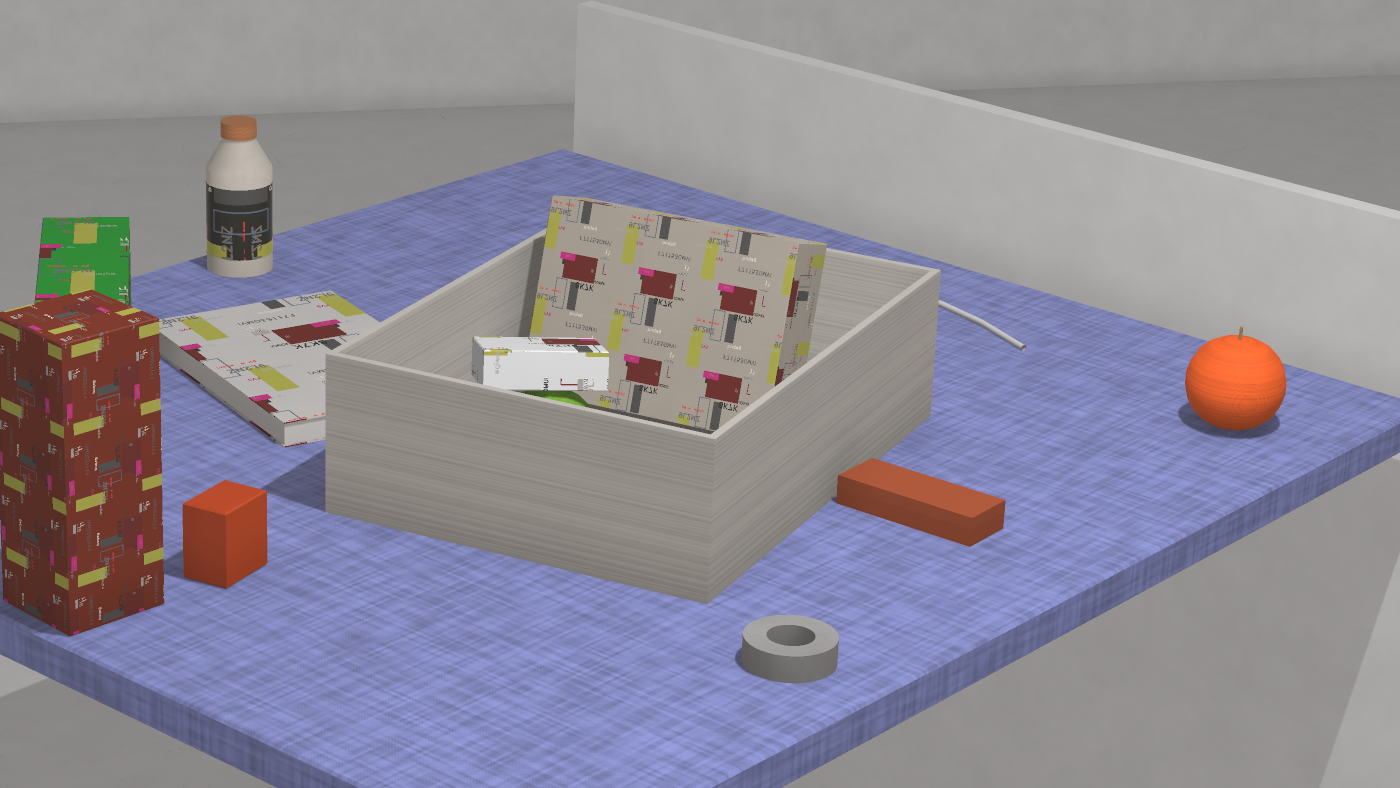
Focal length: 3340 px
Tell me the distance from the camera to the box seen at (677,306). About 249 cm
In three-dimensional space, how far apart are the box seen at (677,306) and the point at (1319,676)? About 70 cm
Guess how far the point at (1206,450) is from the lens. About 254 cm
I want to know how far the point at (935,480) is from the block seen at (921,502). About 4 cm
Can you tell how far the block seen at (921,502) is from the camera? About 237 cm
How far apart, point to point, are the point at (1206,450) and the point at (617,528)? About 53 cm
